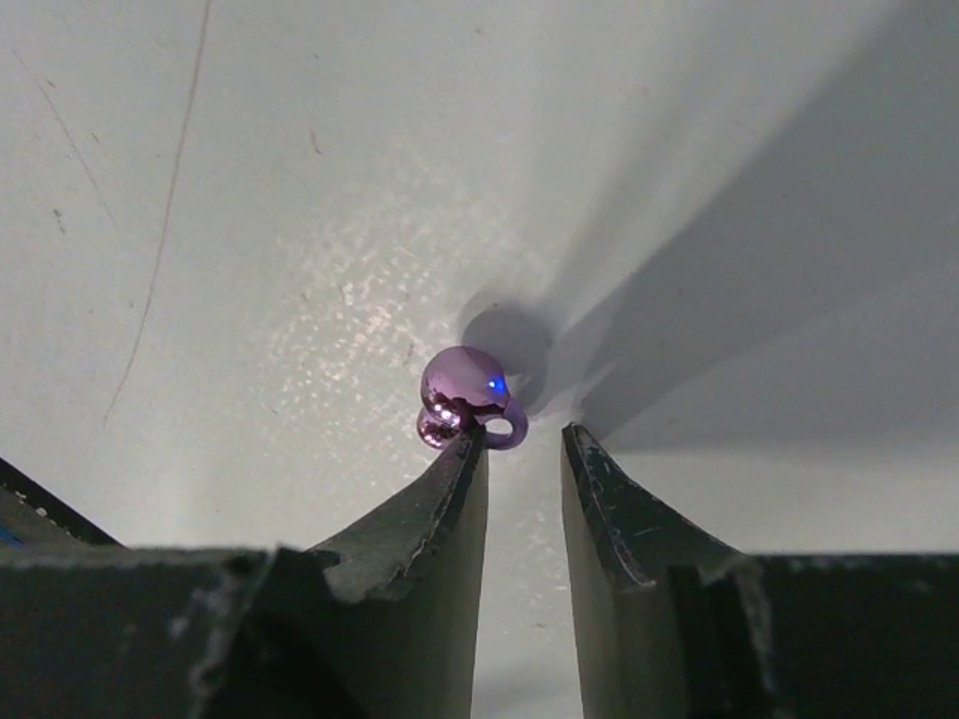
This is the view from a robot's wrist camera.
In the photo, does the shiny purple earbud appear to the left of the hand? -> yes
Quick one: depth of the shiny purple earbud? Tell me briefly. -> Along the camera's viewing axis, the shiny purple earbud is 13.9 cm out.
